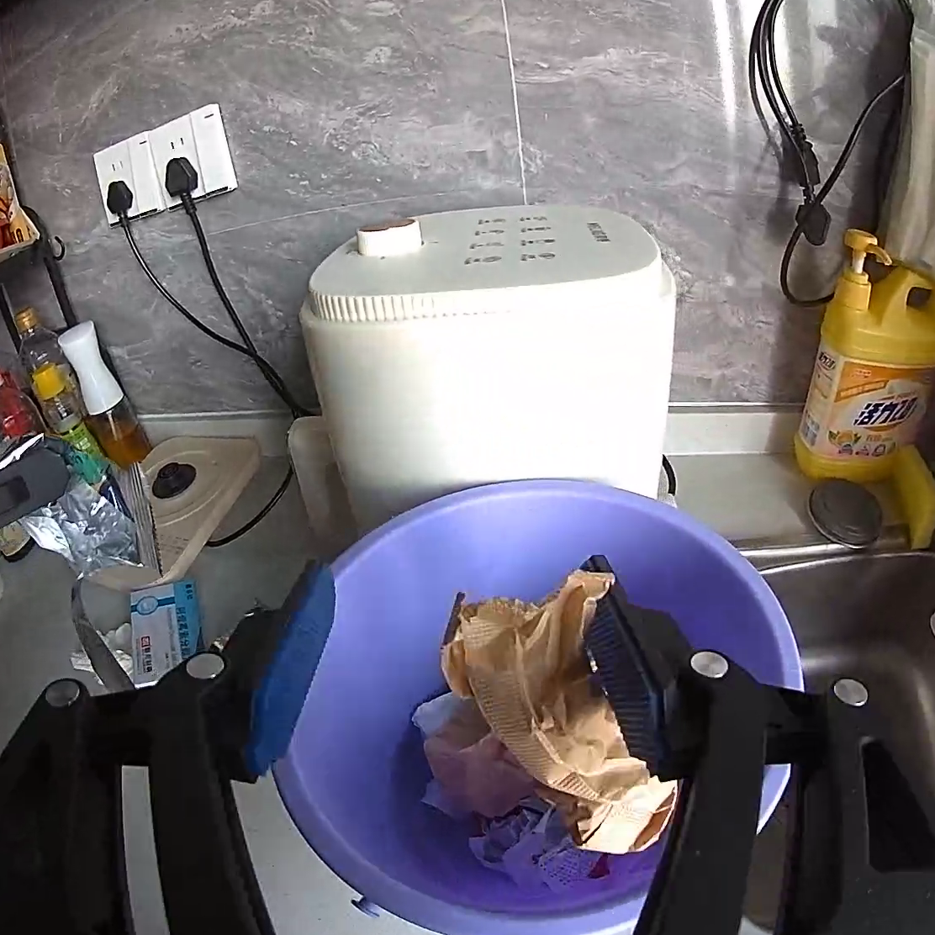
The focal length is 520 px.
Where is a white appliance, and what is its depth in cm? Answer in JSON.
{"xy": [487, 361], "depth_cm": 22.0}
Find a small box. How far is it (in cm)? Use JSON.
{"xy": [167, 625], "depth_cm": 35.2}
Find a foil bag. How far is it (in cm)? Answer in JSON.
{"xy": [75, 525], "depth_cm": 14.3}
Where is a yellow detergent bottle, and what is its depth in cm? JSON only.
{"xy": [874, 377], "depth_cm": 33.4}
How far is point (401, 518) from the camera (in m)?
0.231
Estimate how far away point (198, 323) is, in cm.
48.9
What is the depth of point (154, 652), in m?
0.326
